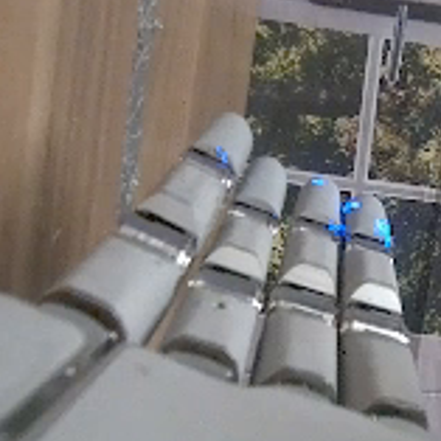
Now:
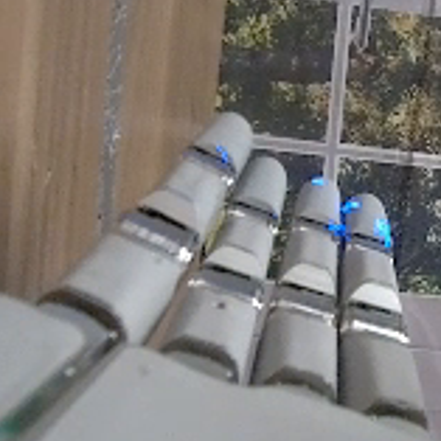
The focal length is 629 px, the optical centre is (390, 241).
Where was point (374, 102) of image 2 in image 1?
[404, 137]
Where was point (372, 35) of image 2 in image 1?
[403, 68]
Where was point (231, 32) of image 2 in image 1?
[259, 64]
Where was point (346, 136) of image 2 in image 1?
[374, 172]
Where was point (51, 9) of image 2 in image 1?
[65, 58]
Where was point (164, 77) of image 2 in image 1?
[188, 115]
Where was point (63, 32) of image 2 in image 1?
[77, 80]
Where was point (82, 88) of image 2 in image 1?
[98, 136]
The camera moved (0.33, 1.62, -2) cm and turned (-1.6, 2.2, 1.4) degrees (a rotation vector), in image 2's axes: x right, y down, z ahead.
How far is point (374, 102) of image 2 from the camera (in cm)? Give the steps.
Match in image 1: (404, 137)
Lens distortion: small, but non-square pixels can throw off triangulation
Depth ~ 55.3 cm
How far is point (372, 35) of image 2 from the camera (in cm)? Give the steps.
Match in image 1: (403, 68)
Lens distortion: small, but non-square pixels can throw off triangulation
Depth ~ 54.3 cm
